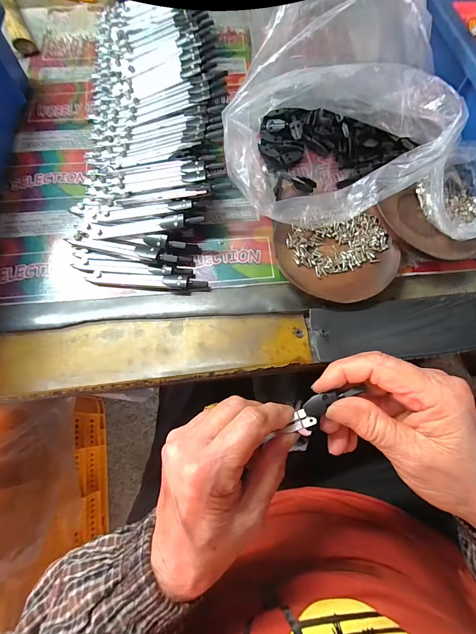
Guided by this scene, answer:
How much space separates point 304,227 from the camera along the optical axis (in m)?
0.287

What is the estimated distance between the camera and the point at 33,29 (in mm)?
407

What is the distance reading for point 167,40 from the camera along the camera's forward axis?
0.342m

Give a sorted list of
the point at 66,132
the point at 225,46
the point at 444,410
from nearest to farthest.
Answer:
1. the point at 444,410
2. the point at 66,132
3. the point at 225,46

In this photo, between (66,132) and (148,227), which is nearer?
(148,227)

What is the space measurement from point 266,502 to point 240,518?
0.018 metres

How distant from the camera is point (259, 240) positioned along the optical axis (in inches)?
11.59

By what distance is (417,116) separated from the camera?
285mm

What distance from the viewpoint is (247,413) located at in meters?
0.173

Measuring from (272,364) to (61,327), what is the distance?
189mm

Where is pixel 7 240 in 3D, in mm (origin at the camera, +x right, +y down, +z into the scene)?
(-229, -76, 302)

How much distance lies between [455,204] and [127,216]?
326 millimetres

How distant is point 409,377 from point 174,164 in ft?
0.880

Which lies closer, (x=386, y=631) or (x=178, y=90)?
(x=386, y=631)

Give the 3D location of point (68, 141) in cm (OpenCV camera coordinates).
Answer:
(-19.3, -20.1, 34.3)

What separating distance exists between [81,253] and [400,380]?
0.952ft

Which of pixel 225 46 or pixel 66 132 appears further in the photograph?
pixel 225 46

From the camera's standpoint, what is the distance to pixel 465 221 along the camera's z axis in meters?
0.282

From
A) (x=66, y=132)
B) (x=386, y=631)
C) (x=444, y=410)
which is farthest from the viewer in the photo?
(x=66, y=132)

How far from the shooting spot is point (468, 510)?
160 mm

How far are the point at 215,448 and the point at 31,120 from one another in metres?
0.424

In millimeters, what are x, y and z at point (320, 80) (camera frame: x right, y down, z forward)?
(69, -197, 242)

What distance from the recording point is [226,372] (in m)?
0.255
